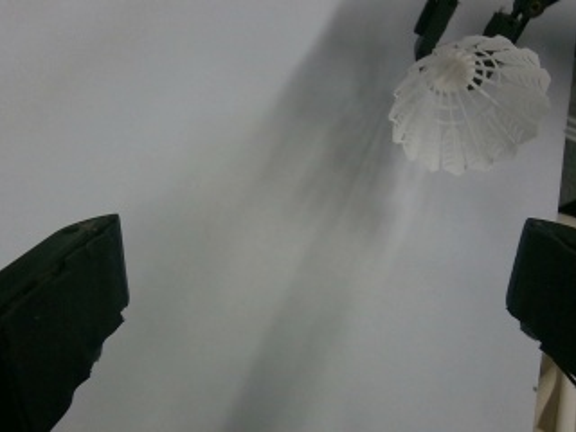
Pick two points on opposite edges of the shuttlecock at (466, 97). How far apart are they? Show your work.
Physical size ≈ 6.5 cm
Edges: (440, 45), (496, 158)
Size in pixels = √((496 − 440)² + (158 − 45)²) = 126 px
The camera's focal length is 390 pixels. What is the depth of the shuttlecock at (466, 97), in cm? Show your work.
Distance from the camera = focal length × physical size / size in pixels = 390 × 6.5 / 126 = 20.1 cm
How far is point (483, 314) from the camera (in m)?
0.225
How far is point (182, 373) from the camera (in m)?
0.196
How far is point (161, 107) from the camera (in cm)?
27.6
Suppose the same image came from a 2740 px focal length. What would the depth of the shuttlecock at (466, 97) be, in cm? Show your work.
Distance from the camera = focal length × physical size / size in pixels = 2740 × 6.5 / 126 = 141.3 cm
